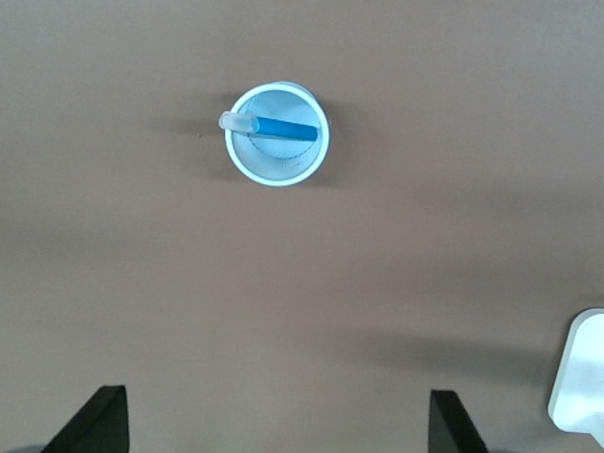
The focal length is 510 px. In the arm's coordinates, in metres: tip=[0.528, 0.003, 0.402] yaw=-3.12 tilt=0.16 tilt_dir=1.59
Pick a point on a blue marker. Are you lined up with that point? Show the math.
Blue marker: pixel (274, 127)
Where the gripper would land: (302, 168)
Offset right in the image ≈ -0.023 m
Offset up in the image ≈ 0.052 m
Image right, in the arm's axes = (cos(yaw), sin(yaw)) = (cos(-3.12), sin(-3.12)) = (-1.000, -0.022)
Image up, in the arm's axes = (-sin(yaw), cos(yaw)) = (0.022, -1.000)
Move = offset right · image right + offset up · image up = -0.023 · (-1.000, -0.022) + 0.052 · (0.022, -1.000) = (0.024, -0.051) m
Target = tip + move = (0.528, 0.003) + (0.024, -0.051) = (0.552, -0.048) m
Length of the move = √(0.024² + (-0.051)²) = 0.056 m
Lined up (within 0.02 m)? 0.056 ≥ 0.02, so no
